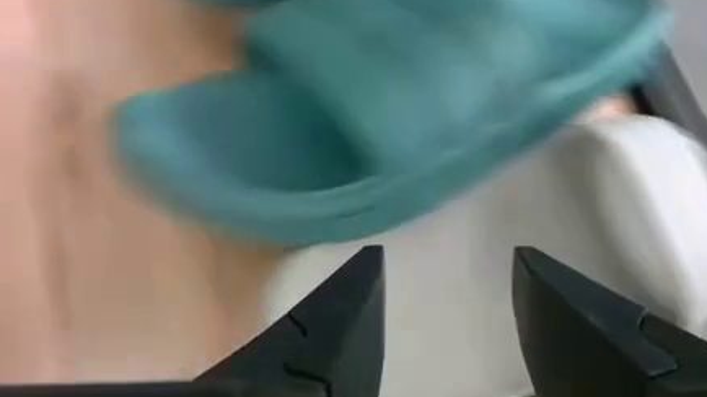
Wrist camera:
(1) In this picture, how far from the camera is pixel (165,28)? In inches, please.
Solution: Around 11.8 in.
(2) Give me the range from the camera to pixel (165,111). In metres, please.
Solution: Around 0.217 m.
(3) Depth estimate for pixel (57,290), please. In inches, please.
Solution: Around 9.6 in.
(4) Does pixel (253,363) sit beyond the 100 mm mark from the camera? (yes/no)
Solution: No.
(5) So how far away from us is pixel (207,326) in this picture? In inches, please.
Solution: Around 9.9 in.
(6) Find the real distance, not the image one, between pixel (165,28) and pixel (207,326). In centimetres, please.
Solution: Around 16.3 cm.
